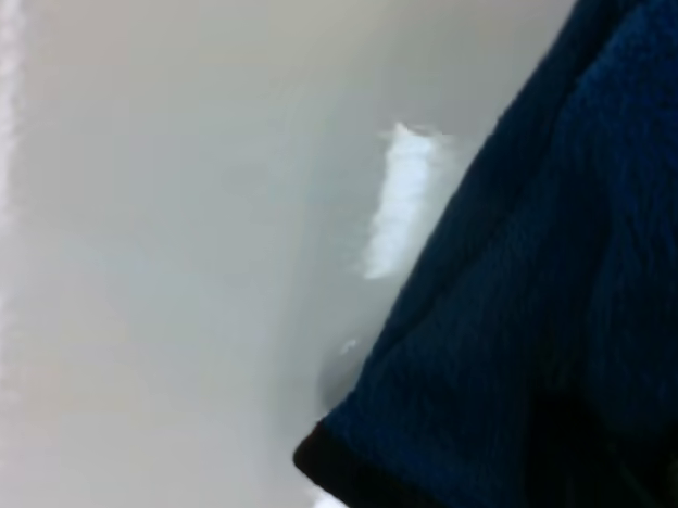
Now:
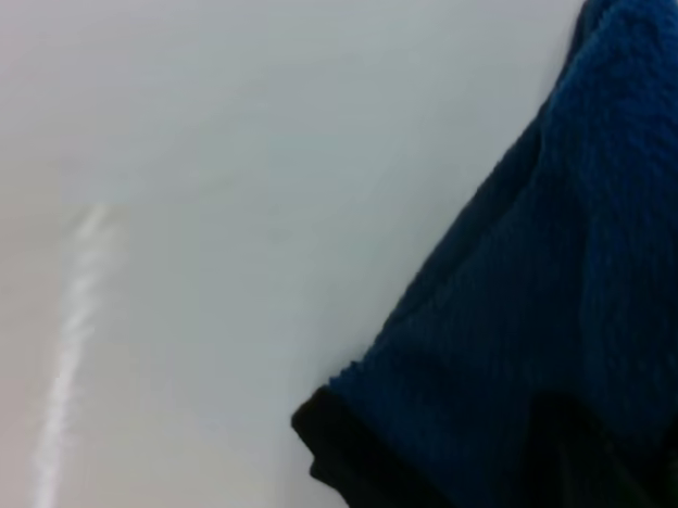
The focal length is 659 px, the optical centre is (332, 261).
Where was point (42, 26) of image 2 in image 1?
out of view
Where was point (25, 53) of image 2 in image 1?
out of view
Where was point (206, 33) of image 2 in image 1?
out of view
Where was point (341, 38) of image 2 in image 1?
out of view
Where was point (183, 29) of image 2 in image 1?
out of view
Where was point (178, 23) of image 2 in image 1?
out of view
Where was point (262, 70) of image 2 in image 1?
out of view
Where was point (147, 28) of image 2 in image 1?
out of view
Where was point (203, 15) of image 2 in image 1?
out of view
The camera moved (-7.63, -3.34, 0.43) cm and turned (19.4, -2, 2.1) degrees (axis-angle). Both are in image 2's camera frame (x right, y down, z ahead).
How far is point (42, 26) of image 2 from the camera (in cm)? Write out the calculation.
In image 1: out of view, so can't triangulate
Depth by eye ~ 15.6 cm
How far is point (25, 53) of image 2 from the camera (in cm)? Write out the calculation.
In image 1: out of view, so can't triangulate
Depth by eye ~ 15.6 cm
